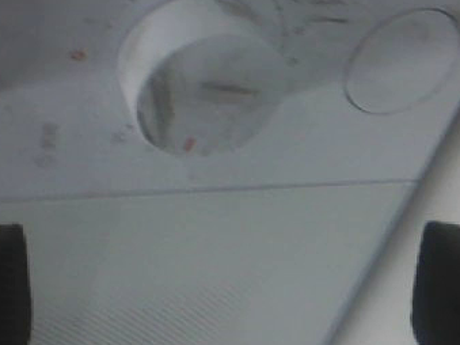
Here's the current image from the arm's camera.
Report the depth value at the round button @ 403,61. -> 19 cm.
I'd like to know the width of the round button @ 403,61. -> 4 cm.
